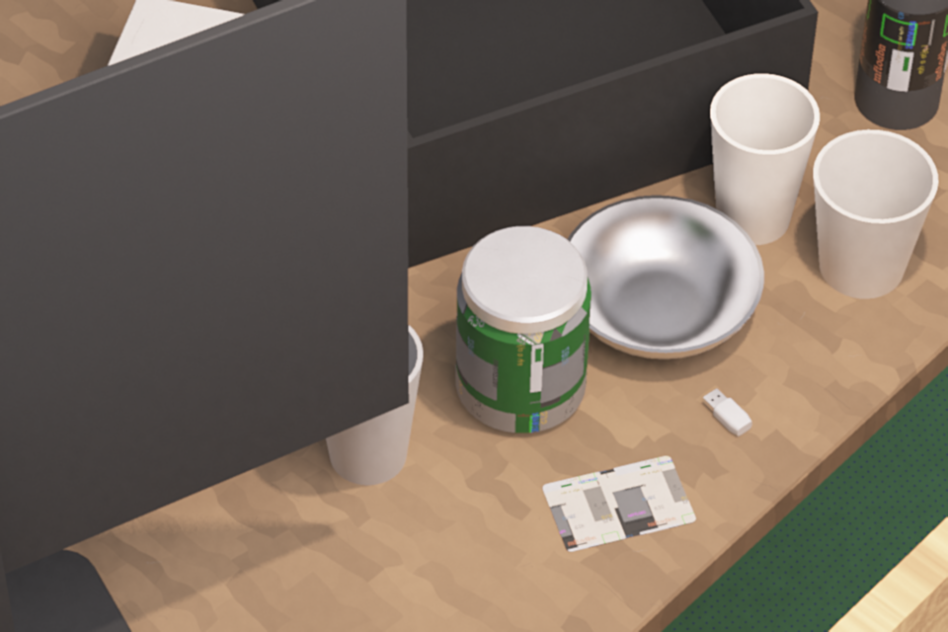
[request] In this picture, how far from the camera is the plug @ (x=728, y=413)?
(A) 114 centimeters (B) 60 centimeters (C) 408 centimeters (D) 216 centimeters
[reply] D
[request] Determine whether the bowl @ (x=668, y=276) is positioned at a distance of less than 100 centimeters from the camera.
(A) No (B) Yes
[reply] A
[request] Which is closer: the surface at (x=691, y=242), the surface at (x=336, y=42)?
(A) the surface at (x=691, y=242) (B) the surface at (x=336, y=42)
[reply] B
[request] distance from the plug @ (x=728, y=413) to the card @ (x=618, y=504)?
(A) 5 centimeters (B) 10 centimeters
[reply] B
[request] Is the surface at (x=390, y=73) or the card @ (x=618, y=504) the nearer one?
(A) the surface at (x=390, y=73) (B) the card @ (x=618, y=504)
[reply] A
